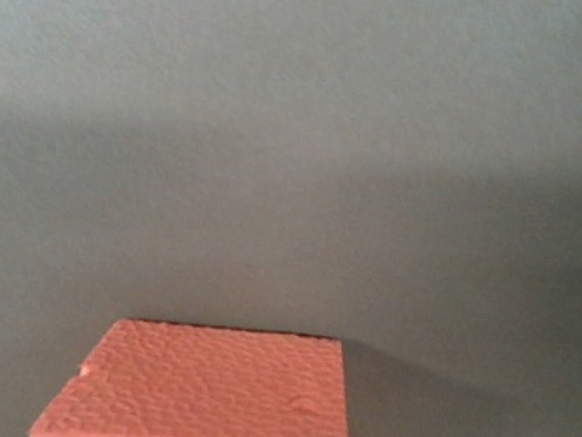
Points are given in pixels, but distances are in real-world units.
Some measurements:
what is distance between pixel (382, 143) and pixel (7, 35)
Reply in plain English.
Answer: Taking depth into account, pixel (382, 143) and pixel (7, 35) are 9.4 centimeters apart.
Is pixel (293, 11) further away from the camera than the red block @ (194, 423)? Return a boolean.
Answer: true
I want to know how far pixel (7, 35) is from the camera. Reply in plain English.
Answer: The camera depth at pixel (7, 35) is 16.2 centimeters.
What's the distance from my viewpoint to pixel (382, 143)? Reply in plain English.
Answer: Relative to the camera, pixel (382, 143) sits at a depth of 16.6 centimeters.
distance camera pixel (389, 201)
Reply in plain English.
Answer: In camera coordinates, pixel (389, 201) has a depth of 16.9 centimeters.
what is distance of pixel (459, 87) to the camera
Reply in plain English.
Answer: The camera is separated from pixel (459, 87) by 16.3 centimeters.
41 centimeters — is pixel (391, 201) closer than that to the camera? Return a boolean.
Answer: true
